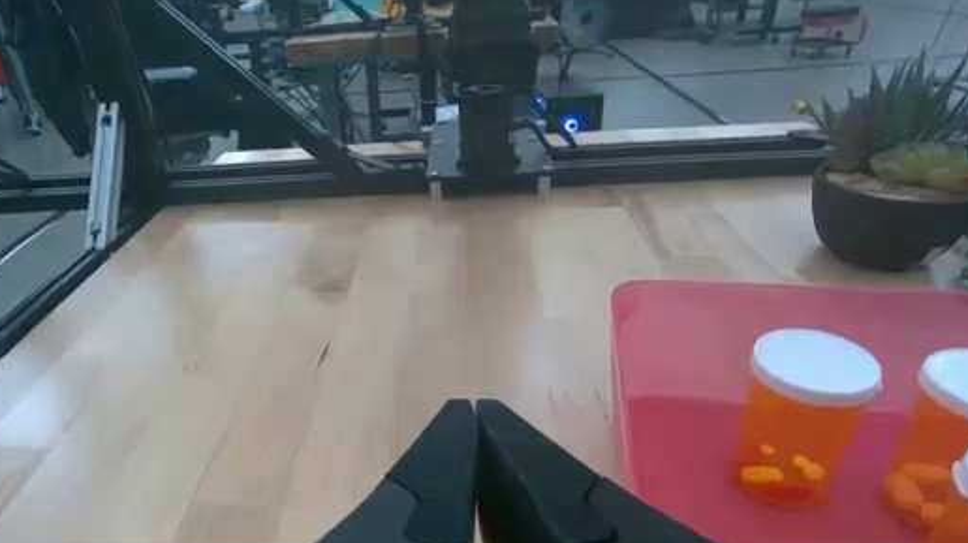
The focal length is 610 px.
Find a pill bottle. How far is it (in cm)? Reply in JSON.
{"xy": [818, 376], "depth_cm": 23.6}
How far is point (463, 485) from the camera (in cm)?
7.1
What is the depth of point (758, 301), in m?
0.293
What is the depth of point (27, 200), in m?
0.617
